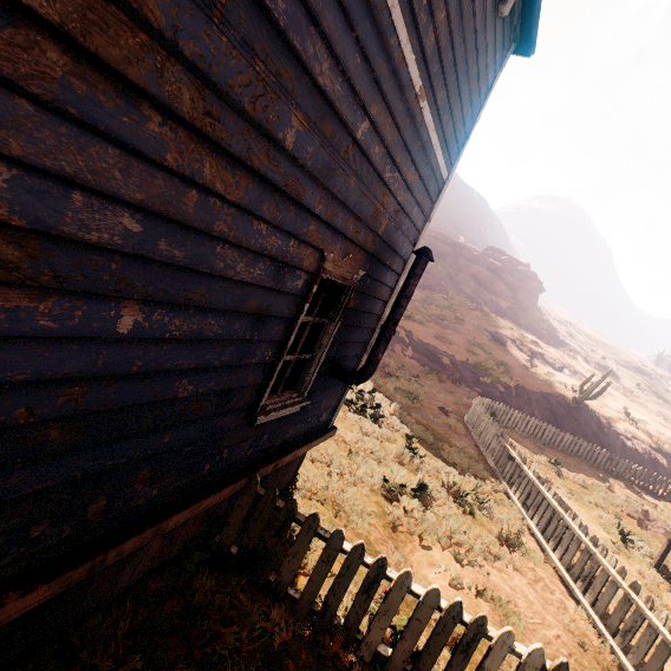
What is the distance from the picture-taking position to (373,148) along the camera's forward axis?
10.2 ft

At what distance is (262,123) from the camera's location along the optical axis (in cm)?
201

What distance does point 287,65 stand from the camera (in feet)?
6.52

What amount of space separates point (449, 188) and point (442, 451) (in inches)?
2718

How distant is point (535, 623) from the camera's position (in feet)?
17.7

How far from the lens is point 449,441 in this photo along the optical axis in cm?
1160

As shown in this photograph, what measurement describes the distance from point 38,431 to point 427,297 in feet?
108

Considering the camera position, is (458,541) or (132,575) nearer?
(132,575)

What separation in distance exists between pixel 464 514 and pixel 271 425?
546 centimetres

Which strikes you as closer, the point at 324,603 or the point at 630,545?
the point at 324,603

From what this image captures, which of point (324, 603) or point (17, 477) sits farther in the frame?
point (324, 603)

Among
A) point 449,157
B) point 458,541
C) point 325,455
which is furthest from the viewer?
point 325,455

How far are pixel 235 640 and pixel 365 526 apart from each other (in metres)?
2.69

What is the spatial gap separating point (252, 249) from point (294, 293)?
0.76 m

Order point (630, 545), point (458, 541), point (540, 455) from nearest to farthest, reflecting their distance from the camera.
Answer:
point (458, 541) → point (630, 545) → point (540, 455)

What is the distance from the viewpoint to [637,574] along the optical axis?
8.36 meters

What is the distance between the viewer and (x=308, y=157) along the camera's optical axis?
2465mm

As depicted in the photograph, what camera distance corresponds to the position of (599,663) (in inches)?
205

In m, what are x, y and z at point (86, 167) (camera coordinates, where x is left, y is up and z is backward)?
(0.94, 0.64, -1.43)

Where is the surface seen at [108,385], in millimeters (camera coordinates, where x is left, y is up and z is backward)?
(1179, -257, -2017)

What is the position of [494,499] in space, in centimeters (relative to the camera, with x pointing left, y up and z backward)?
(-367, -375, -875)

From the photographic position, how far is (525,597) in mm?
5820

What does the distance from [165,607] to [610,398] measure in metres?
35.2
